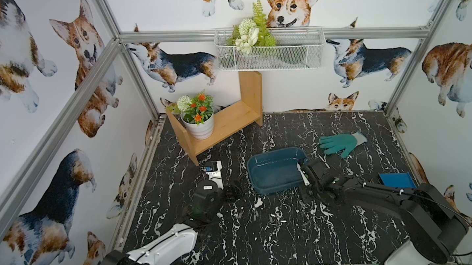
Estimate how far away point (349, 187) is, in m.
0.63
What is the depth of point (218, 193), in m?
0.76
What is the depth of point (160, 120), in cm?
124.7
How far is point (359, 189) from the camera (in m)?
0.61
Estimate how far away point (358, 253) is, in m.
0.82
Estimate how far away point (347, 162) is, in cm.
105.9
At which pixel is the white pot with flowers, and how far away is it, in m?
(196, 112), 0.944 m
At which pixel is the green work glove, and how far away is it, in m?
(346, 143), 1.101 m
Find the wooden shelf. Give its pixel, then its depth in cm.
(232, 118), 116.2 cm
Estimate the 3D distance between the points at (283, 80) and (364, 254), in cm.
77.2
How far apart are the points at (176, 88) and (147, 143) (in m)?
0.30
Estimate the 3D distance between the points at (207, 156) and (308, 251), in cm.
55.8
